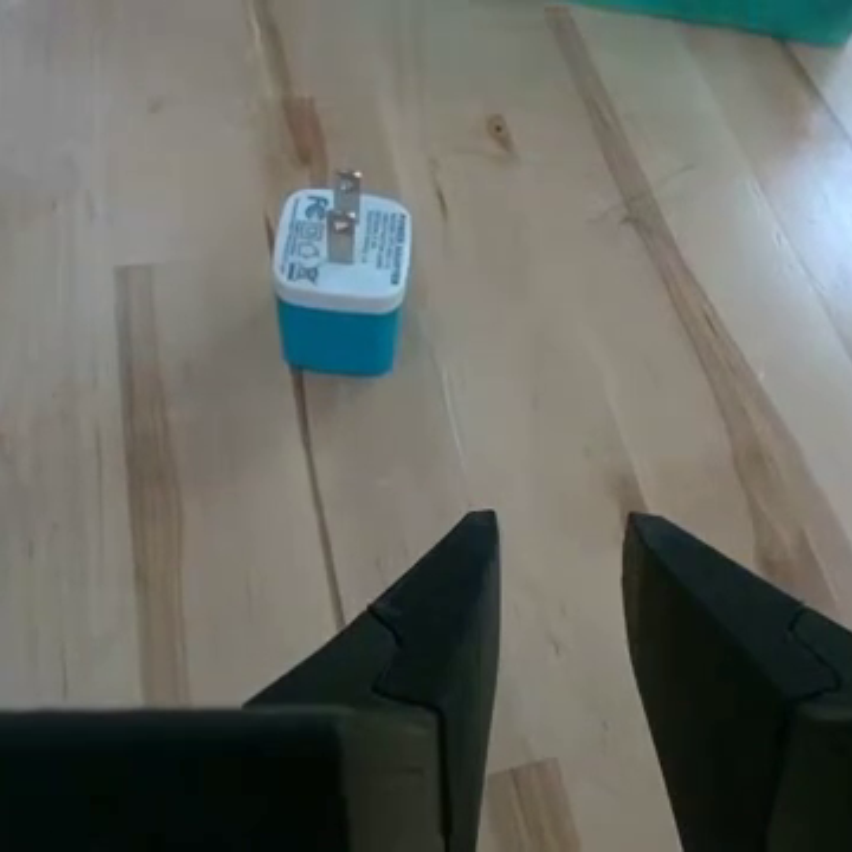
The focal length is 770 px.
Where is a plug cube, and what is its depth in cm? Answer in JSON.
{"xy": [341, 282], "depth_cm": 18.5}
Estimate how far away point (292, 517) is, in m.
0.195
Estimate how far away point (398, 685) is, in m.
0.061
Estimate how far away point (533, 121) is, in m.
0.278
